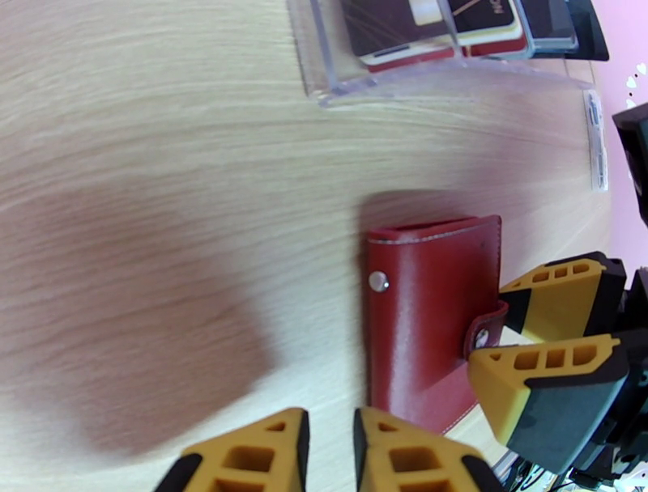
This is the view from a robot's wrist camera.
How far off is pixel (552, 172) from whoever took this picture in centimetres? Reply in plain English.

Looks like 21.3 cm.

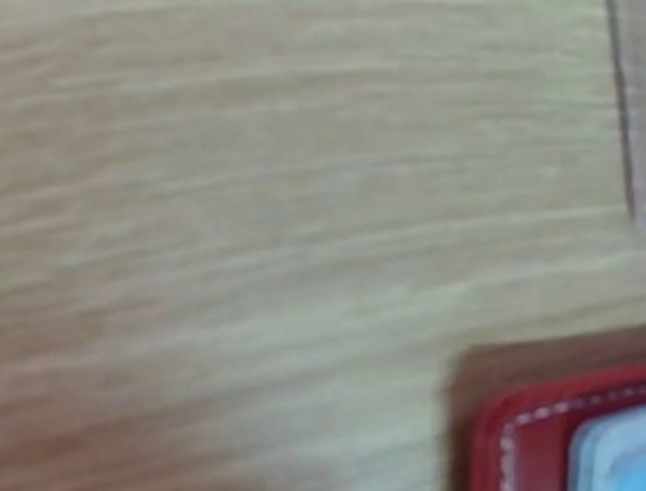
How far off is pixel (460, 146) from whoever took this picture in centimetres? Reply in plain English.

Looks like 8.6 cm.

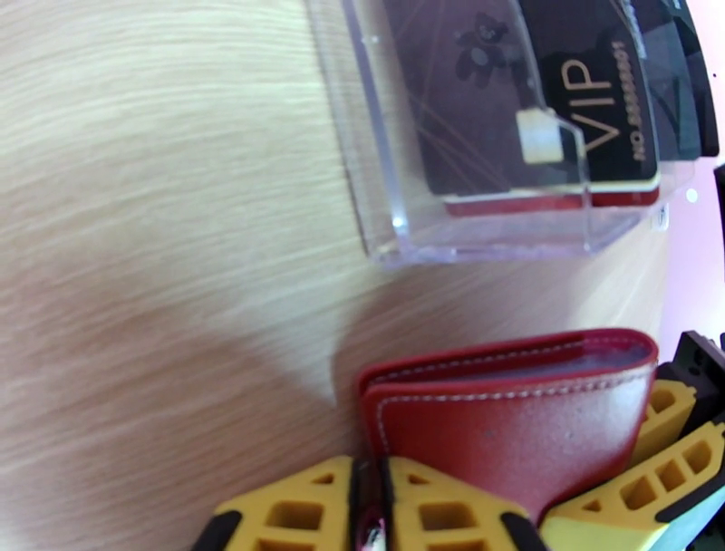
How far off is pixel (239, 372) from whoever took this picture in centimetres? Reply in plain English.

Looks like 7.2 cm.

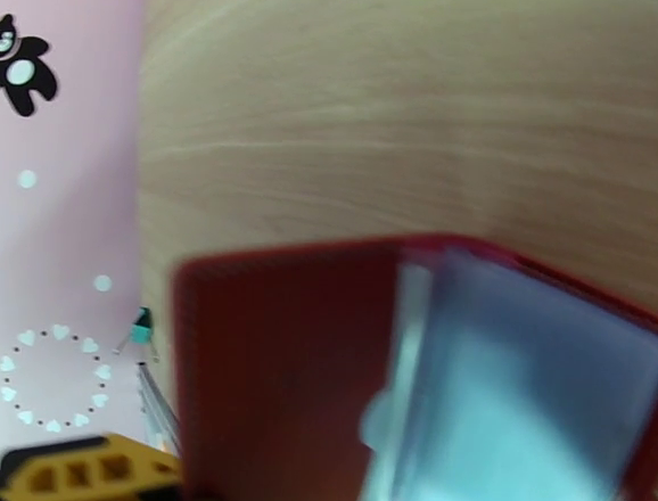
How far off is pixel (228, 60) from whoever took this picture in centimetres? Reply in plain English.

Looks like 26.8 cm.

